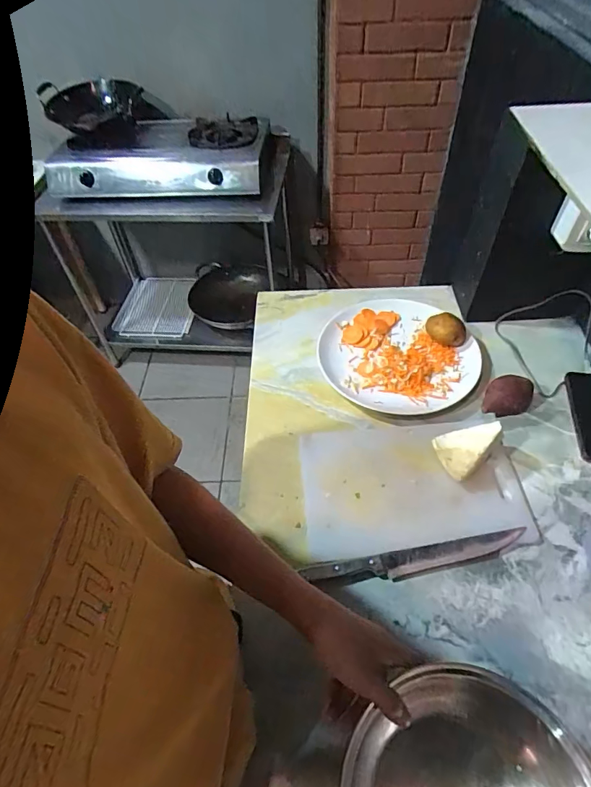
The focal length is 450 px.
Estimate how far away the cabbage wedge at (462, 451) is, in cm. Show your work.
Opposite edges: (432, 448), (501, 426)
Actual size ≈ 10.1 cm
Size in pixels = √((501 - 432)² + (448 - 426)²) = 72 px
Distance from the camera = focal length · actual size / size in pixels = 450 · 10.1 / 72 = 63.1 cm
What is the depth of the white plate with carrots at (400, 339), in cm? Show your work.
Opposite edges: (317, 359), (483, 360)
Actual size ≈ 28.6 cm
Size in pixels = √((483 - 317)² + (360 - 359)²) = 166 px
Distance from the camera = focal length · actual size / size in pixels = 450 · 28.6 / 166 = 77.5 cm
